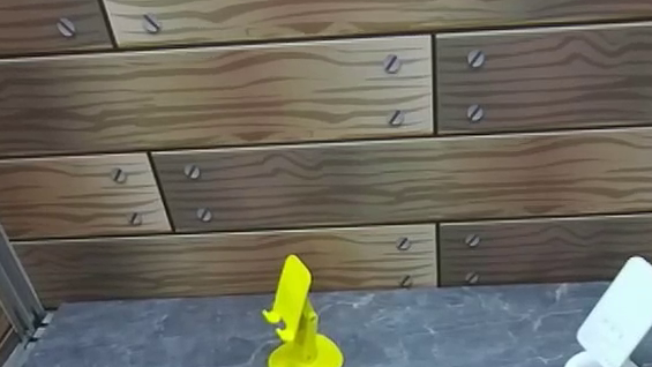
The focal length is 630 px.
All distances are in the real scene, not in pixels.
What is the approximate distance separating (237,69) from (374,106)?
16.1 cm

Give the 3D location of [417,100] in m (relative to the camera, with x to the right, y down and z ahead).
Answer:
(0.107, -0.096, 0.735)

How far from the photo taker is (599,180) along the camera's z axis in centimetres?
76.9

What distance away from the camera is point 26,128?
0.81 metres

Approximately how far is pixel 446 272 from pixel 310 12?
39.0 cm

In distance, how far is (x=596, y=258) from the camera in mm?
823

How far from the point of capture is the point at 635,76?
695mm

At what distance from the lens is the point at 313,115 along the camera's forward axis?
757 mm

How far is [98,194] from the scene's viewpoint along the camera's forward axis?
33.43 inches

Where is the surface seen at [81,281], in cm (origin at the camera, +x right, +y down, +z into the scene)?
(-34.5, 14.1, 92.5)

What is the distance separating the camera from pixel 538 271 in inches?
33.16

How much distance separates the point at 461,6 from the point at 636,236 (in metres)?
0.39

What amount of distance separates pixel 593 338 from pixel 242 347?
1.425 feet

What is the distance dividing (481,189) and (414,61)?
0.626 ft

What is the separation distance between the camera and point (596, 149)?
75.1 centimetres

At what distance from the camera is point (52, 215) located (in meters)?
0.88

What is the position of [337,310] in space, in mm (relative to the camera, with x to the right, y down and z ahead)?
(16, 174, 848)
